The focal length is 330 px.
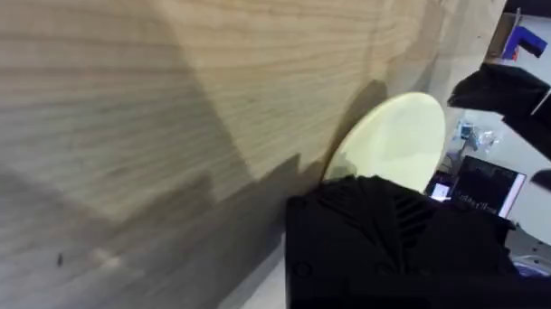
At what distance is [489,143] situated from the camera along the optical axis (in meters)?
2.213

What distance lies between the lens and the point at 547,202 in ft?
6.869

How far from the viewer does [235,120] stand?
108 millimetres

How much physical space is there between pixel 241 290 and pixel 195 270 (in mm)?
45

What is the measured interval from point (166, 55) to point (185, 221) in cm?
5.2

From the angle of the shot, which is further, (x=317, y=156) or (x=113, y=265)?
(x=317, y=156)

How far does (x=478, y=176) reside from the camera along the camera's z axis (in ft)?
7.132

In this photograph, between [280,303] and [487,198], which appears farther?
[487,198]

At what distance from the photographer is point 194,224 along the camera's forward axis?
11.0cm

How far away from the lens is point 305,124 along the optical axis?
0.494ft

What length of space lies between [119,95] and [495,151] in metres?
2.618

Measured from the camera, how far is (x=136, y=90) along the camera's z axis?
2.96 inches

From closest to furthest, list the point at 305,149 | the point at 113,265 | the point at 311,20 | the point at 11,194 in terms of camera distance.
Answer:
the point at 11,194 → the point at 113,265 → the point at 311,20 → the point at 305,149

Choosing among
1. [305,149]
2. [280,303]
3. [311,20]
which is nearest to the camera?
[311,20]

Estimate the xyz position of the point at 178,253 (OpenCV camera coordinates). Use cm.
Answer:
(-3.2, 3.2, 10.8)

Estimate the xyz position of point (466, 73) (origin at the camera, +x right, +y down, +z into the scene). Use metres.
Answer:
(0.372, -0.158, 0.641)

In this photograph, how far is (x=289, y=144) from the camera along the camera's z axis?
0.144 metres

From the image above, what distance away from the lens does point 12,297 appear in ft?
0.224

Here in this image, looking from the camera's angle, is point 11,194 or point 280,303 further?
point 280,303

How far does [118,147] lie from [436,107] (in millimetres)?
192

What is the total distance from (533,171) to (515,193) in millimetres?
204

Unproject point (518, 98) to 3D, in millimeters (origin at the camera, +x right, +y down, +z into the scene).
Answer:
(225, -52, 303)
